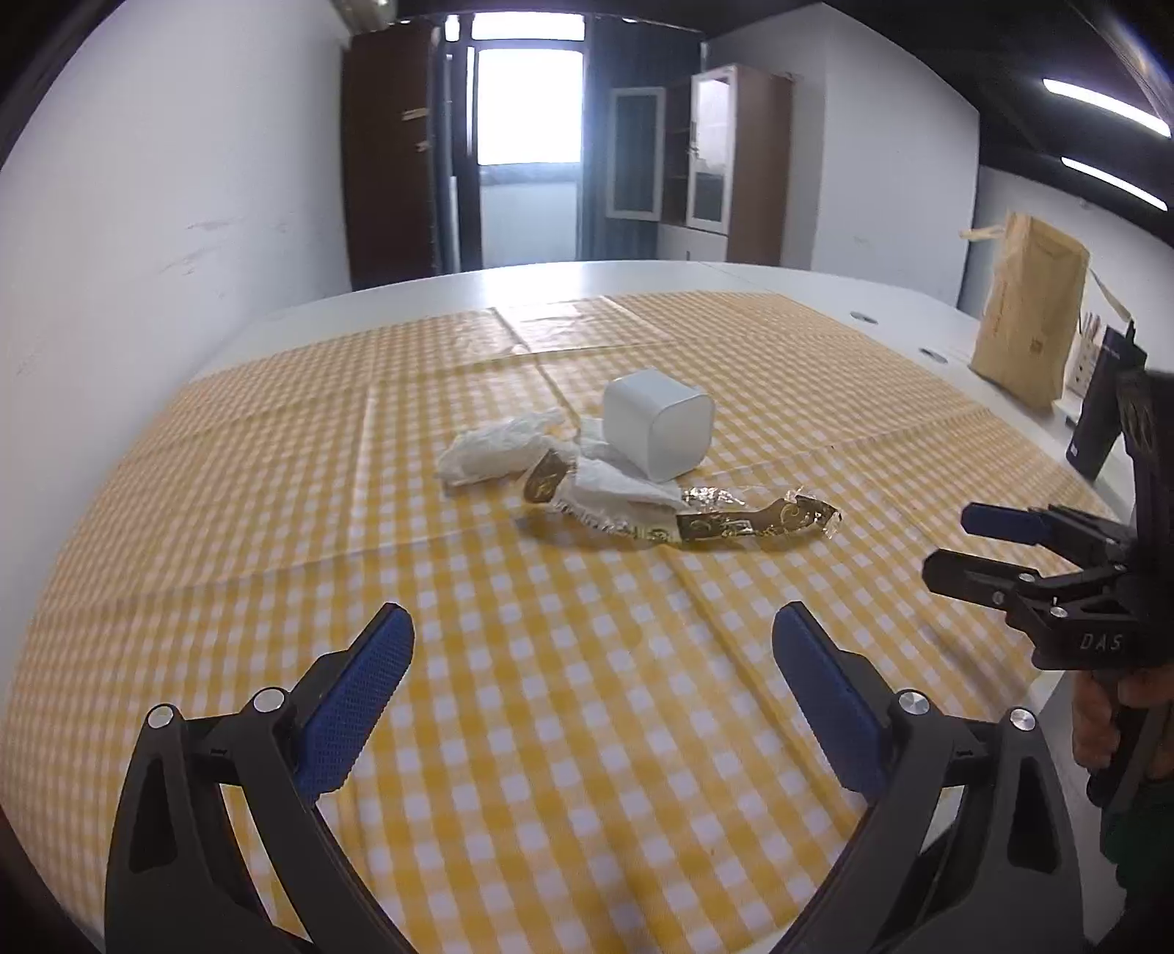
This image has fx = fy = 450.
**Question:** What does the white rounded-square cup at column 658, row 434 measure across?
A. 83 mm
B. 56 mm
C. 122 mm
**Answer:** A

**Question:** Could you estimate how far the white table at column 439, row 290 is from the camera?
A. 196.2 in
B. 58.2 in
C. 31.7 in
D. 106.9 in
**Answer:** C

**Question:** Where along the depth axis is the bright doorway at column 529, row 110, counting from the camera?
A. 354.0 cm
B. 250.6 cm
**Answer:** B

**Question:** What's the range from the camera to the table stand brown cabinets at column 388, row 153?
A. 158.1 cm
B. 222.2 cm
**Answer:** A

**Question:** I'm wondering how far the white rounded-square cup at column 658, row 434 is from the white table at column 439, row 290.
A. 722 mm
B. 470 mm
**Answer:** A

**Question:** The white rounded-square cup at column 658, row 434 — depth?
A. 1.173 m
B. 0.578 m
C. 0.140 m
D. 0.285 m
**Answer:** D

